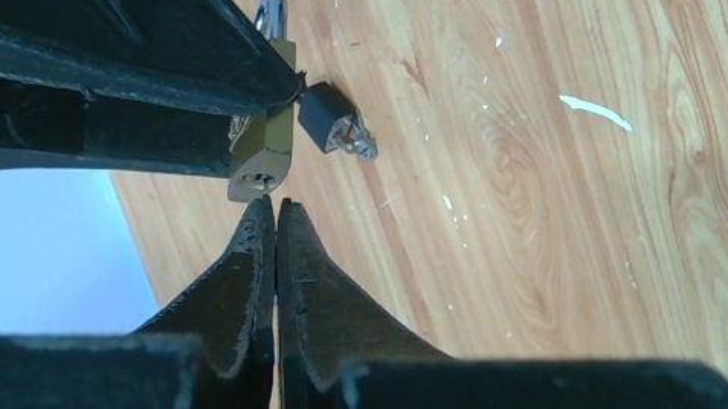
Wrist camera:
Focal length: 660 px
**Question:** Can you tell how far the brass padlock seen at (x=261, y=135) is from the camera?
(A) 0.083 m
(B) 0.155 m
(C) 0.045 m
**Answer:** B

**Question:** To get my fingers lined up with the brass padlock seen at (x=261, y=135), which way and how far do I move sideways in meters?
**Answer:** Left by 0.004 m

